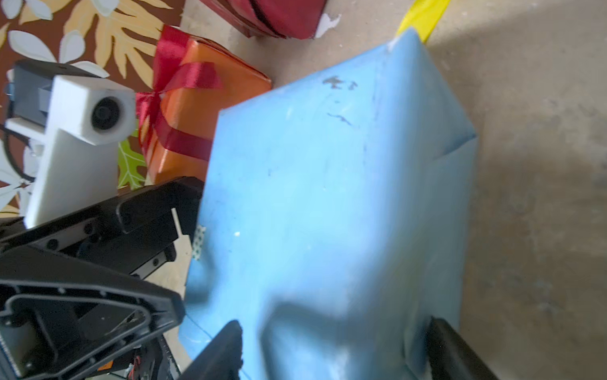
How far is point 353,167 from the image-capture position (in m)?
0.085

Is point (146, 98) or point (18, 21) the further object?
point (18, 21)

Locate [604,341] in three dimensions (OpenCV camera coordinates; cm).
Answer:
(10.6, 5.0, 8.4)

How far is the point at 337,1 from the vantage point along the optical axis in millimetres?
224

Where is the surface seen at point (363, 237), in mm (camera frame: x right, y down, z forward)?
(18, 13, 79)

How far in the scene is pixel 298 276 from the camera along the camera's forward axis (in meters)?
0.096

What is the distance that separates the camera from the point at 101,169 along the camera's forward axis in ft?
0.626

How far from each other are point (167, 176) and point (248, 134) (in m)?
0.157

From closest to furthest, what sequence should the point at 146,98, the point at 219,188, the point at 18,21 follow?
the point at 219,188 < the point at 146,98 < the point at 18,21

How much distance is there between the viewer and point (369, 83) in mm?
86

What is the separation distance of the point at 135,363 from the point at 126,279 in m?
0.410

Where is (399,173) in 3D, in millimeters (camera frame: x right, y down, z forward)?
(29, -5, 78)

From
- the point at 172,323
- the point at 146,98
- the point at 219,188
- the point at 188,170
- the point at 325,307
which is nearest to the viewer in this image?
the point at 325,307

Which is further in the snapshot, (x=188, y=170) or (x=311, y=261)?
(x=188, y=170)

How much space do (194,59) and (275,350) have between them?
228 mm

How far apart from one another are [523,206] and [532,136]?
2.9 cm

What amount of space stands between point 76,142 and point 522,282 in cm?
24.0

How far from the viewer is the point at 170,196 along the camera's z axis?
0.232 metres

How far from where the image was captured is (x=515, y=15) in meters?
0.118

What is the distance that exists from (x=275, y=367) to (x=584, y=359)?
0.363 ft

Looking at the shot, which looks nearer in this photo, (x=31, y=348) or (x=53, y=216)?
(x=31, y=348)

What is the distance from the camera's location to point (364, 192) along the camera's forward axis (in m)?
0.081

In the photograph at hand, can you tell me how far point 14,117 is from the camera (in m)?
0.165
